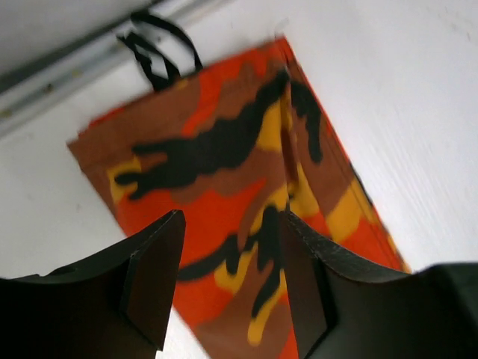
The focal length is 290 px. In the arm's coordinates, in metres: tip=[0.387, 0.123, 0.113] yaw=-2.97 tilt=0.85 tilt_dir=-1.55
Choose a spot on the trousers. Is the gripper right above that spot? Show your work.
Trousers: at (216, 149)
Going straight down, the gripper lands at: (214, 197)
Offset right in the picture ≈ 0.003 m
Offset up in the picture ≈ 0.039 m
Picture right, in the arm's axes = (cos(yaw), sin(yaw)) = (cos(-2.97), sin(-2.97)) = (-0.985, -0.171)
Picture up, in the arm's axes = (-sin(yaw), cos(yaw)) = (0.171, -0.985)
Move = offset right * picture right + offset up * picture up = 0.003 * (-0.985, -0.171) + 0.039 * (0.171, -0.985) = (0.004, -0.039) m
Goal = tip + move = (0.387, 0.123) + (0.004, -0.039) = (0.391, 0.084) m
Distance to move = sqrt(0.004^2 + (-0.039)^2) = 0.039 m
Lined up (within 0.02 m)? 0.039 >= 0.02, so no
